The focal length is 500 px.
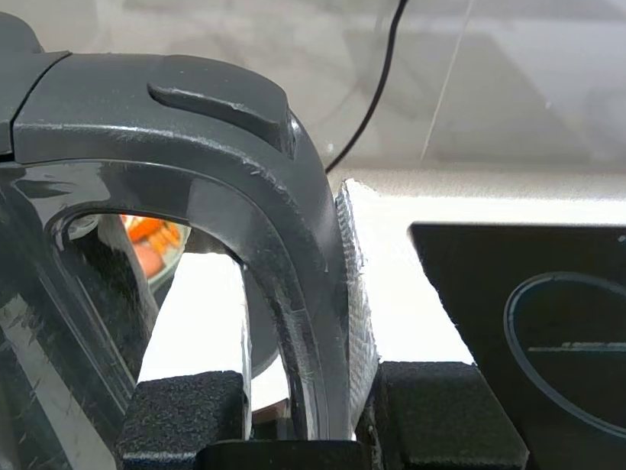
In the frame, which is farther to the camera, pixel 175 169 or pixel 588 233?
pixel 588 233

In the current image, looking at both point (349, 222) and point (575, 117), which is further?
point (575, 117)

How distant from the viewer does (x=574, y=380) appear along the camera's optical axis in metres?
0.51

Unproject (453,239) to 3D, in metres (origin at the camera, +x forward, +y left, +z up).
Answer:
(0.634, -0.167, -0.005)

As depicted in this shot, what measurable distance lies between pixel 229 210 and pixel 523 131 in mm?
631

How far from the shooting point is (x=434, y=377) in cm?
7.5

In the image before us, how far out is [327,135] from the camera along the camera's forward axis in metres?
0.61

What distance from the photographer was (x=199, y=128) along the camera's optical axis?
82 mm

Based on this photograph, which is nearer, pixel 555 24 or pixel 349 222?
pixel 349 222

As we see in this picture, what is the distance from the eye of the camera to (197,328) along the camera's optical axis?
3.23 inches

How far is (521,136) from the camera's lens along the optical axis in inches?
25.67

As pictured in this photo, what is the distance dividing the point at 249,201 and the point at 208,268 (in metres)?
0.02

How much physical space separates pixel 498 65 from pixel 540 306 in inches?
10.56

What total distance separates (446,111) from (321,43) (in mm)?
177

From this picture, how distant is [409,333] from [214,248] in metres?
0.04

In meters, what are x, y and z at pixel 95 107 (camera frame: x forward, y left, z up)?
(0.080, 0.037, 0.022)

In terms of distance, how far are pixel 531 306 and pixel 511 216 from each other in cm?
14.7

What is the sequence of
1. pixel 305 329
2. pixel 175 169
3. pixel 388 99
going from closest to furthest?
pixel 175 169 < pixel 305 329 < pixel 388 99

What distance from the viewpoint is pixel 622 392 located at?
1.663 feet

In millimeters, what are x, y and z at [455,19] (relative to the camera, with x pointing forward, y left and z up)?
(533, -145, 223)

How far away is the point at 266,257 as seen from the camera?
0.09 meters

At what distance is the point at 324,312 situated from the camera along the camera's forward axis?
100 mm

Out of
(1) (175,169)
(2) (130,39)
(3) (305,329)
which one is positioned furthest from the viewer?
(2) (130,39)
